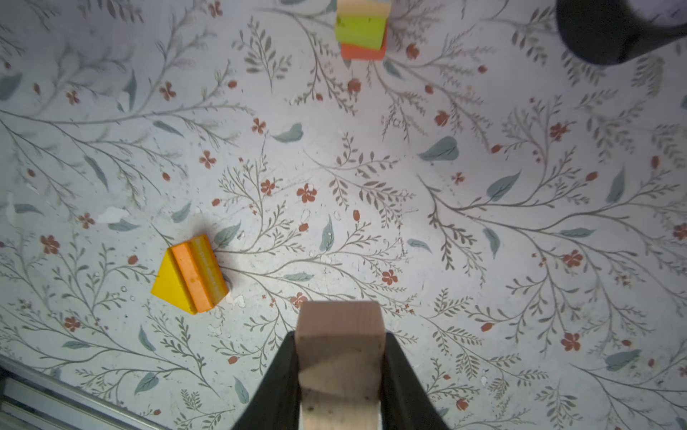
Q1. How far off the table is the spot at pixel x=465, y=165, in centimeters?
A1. 0.0 cm

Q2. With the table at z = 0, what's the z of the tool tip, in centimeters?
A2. 12.9 cm

